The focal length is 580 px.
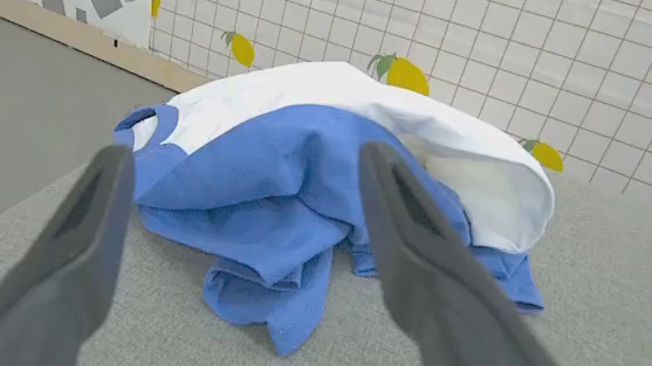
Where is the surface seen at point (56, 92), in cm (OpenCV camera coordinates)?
(-58.4, -19.4, 116.2)

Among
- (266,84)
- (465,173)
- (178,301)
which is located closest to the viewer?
(178,301)

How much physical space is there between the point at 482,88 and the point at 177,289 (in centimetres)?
82.1

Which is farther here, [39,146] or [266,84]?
[39,146]

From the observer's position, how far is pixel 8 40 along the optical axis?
1.328 m

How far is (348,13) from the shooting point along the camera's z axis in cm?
103.8

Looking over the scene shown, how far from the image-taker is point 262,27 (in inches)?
43.77

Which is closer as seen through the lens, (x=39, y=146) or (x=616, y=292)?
(x=616, y=292)

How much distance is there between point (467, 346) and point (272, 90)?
35.0cm

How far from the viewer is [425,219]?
91mm

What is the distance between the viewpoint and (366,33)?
104.2 centimetres

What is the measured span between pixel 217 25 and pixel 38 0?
53.4 cm

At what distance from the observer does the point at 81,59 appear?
1.318 m

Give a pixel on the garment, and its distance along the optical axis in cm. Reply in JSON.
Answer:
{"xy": [296, 190], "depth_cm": 31.1}

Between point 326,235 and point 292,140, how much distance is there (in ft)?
0.173

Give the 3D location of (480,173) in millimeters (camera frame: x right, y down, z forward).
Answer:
(85, -6, 338)

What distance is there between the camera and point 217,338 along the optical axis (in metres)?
0.283

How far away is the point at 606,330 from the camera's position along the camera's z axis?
0.349 m
